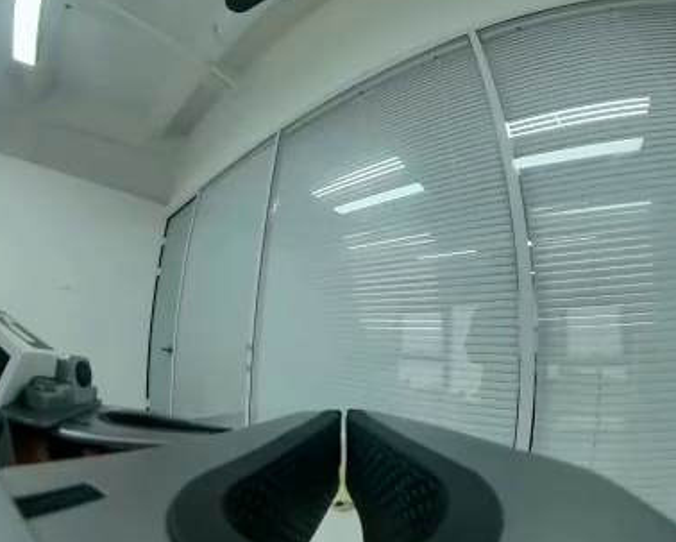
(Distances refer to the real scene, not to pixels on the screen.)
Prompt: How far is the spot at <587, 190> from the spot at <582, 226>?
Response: In the real scene, the spot at <587, 190> and the spot at <582, 226> are separated by 99 mm, point to point.

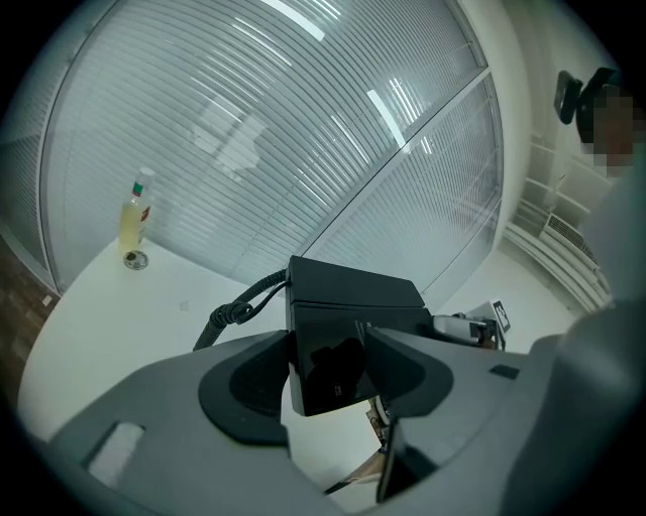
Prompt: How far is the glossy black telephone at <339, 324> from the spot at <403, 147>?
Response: In the real scene, the glossy black telephone at <339, 324> and the spot at <403, 147> are separated by 564 mm, point to point.

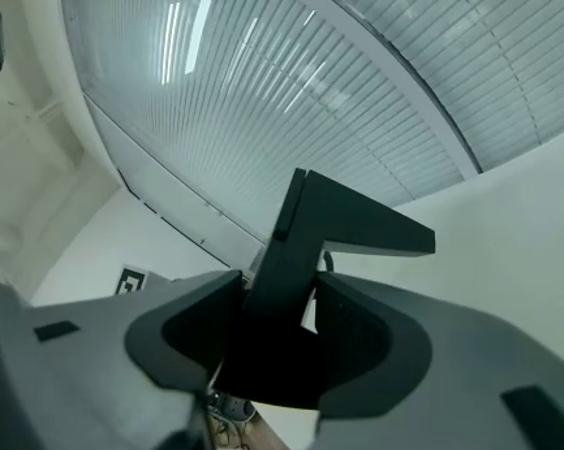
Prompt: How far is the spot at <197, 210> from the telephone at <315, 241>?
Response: In the real scene, the spot at <197, 210> and the telephone at <315, 241> are separated by 1449 mm, point to point.

